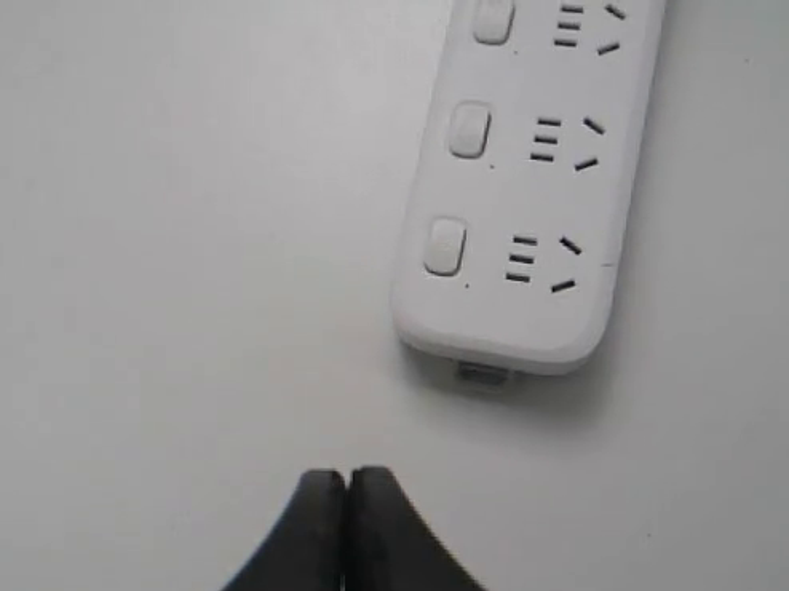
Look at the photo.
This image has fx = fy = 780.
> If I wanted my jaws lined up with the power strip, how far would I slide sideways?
2.1 in to the right
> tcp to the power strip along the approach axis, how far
About 6.0 in
